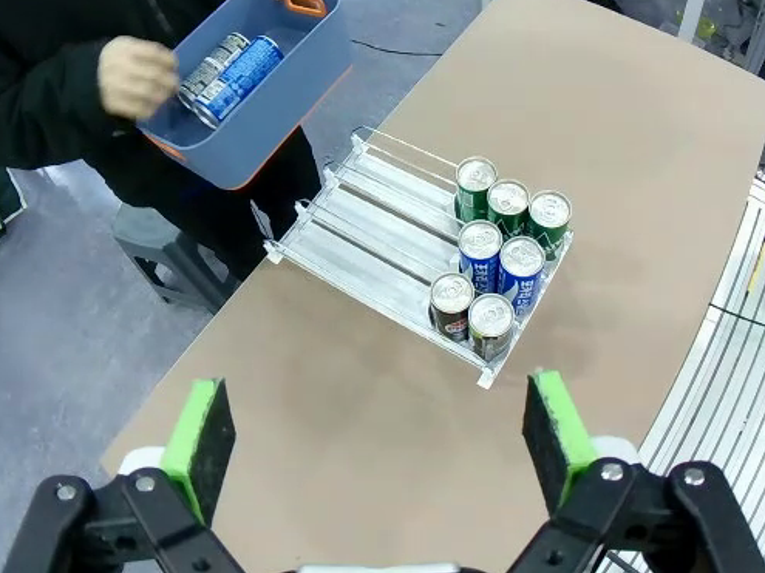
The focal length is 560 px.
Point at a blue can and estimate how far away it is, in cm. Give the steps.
Pixel: (523, 258)
Endpoints: (500, 275), (541, 278)
Apparent size = √((541 - 500)² + (278 - 275)²) = 41 px
Physical size ≈ 4.8 cm
Depth = focal length × physical size / apparent size = 560 × 4.8 / 41 = 65.6 cm
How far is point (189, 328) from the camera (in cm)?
178.2
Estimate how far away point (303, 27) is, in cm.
77.4
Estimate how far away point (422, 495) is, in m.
0.63
